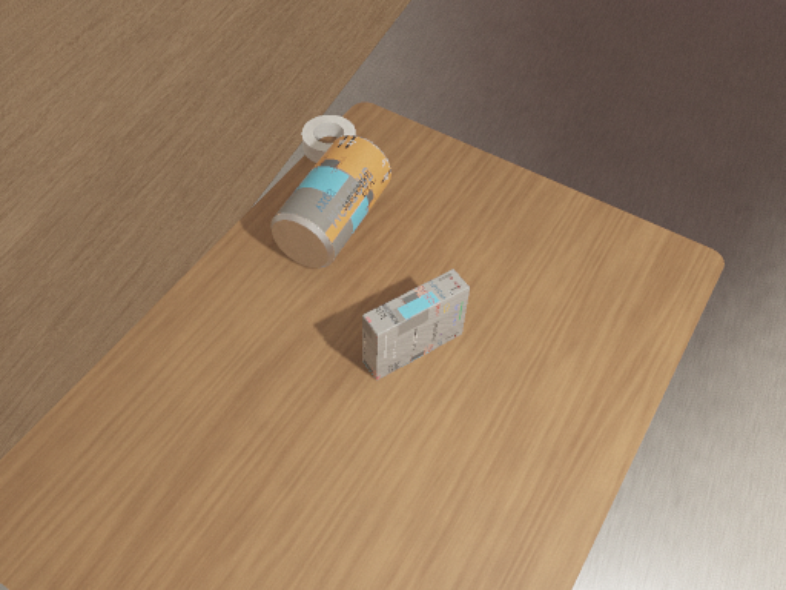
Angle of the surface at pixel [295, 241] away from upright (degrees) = 0
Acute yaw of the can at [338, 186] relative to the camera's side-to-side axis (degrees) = 63
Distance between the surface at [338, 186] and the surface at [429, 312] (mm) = 157
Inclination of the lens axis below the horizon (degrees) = 53
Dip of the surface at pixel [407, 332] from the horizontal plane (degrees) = 90
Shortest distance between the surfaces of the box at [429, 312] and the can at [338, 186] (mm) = 91
